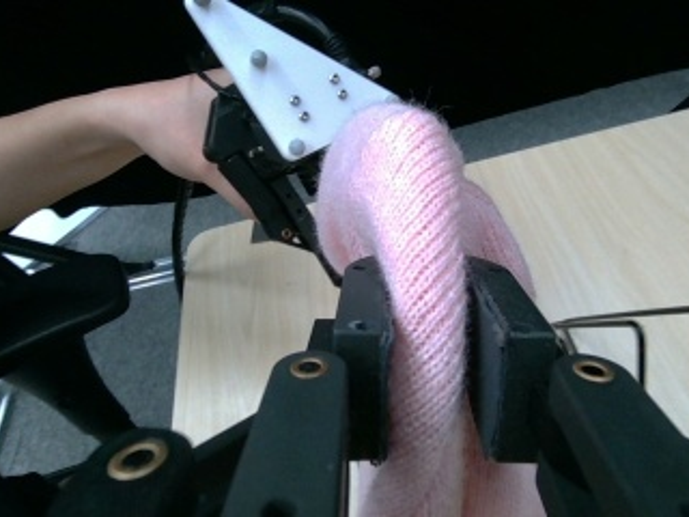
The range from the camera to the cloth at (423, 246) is 8.6 centimetres.
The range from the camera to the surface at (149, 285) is 141.4 centimetres.
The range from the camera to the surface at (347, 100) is 19.7 centimetres.
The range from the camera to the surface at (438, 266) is 8.5 centimetres.
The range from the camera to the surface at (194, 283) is 48.2 centimetres.
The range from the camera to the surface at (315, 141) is 19.3 centimetres.
